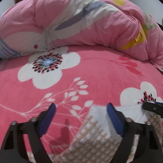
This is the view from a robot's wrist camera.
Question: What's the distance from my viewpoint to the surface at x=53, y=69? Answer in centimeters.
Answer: 24.4

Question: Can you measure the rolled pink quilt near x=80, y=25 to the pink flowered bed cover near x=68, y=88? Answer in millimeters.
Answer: 232

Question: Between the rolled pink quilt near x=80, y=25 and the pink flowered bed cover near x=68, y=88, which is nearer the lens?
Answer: pink flowered bed cover

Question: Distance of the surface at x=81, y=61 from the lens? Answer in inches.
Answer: 10.2

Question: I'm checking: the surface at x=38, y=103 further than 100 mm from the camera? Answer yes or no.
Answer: yes

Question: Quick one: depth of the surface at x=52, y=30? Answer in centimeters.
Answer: 25.5

